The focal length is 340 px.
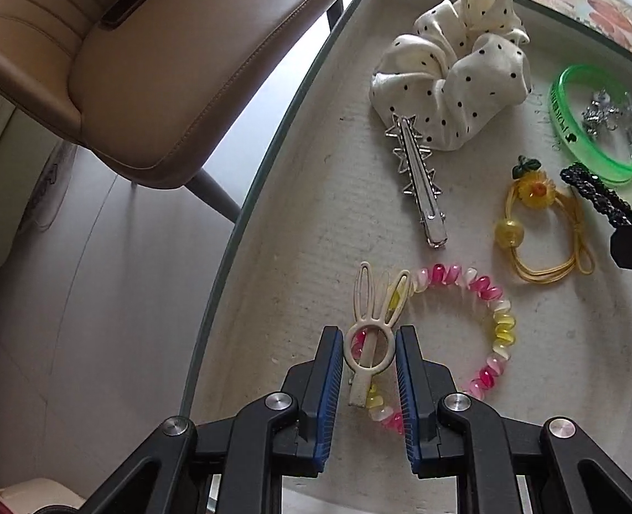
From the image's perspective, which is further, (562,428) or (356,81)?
(356,81)

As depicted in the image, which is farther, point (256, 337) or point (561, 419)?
point (256, 337)

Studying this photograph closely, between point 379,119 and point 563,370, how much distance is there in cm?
15.3

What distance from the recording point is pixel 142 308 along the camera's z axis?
0.797 m

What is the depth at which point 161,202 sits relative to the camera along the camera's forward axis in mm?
839

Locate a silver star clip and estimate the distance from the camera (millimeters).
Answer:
[416,181], 140 millimeters

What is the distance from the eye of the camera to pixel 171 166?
34.8 cm

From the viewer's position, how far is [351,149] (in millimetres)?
157

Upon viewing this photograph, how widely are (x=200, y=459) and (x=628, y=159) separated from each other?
0.815 feet

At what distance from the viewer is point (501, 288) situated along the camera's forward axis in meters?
0.131

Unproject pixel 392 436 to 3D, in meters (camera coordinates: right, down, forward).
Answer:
(0.030, 0.078, 0.130)

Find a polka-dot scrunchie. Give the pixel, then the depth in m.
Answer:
(450, 76), 0.125 m

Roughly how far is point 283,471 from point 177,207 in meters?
0.855

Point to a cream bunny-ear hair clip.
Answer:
(367, 347)

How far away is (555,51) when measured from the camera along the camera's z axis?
0.147 metres

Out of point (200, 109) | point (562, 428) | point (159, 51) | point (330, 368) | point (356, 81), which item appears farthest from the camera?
point (159, 51)

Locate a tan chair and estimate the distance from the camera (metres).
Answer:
(118, 37), 0.400 metres

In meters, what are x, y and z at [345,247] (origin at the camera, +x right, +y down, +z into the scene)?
(0.013, -0.004, 0.148)

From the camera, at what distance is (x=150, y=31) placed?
0.384 m

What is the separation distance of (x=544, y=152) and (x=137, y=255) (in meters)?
0.907

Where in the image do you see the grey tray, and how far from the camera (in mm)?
[311,214], 154 mm

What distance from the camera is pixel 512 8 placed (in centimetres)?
11.4
